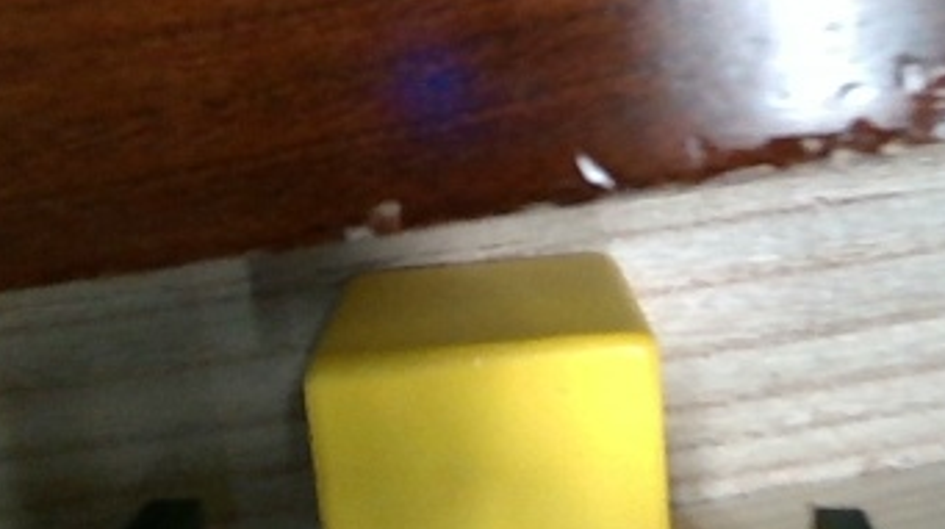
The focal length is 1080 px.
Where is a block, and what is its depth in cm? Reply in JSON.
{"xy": [489, 463], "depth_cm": 14.9}
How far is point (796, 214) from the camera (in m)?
0.201
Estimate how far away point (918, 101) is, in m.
0.108
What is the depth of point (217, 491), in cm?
19.6
